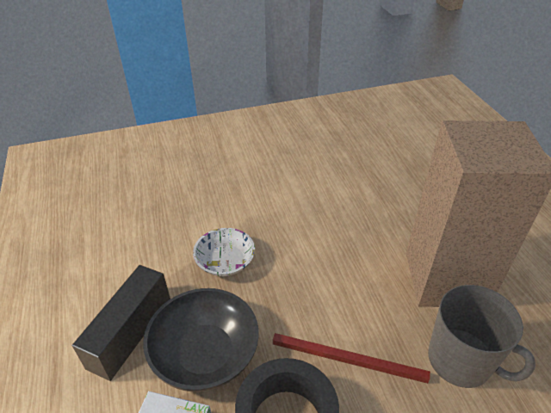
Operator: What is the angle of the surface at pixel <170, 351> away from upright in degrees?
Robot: 62
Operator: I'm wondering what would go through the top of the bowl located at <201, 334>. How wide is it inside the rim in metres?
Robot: 0.131
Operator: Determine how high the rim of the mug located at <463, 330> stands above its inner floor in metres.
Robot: 0.085
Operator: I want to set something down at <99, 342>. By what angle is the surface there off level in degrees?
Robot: 0
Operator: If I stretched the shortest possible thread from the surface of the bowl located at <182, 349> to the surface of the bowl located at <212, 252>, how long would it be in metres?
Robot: 0.033
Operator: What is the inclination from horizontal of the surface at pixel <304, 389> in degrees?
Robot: 90
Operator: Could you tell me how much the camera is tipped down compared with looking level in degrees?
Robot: 43
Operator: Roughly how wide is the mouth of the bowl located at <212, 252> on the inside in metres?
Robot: 0.083
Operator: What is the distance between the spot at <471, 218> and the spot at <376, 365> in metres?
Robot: 0.208
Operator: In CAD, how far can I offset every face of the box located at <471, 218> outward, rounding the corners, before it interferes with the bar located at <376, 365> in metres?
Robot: 0.098
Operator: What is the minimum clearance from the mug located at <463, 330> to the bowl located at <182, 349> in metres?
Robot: 0.209
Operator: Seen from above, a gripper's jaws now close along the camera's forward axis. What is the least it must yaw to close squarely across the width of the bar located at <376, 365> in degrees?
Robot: 16
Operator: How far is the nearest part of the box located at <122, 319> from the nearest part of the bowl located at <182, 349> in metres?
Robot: 0.013
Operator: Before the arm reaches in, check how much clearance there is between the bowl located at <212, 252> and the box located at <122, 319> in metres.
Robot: 0.054
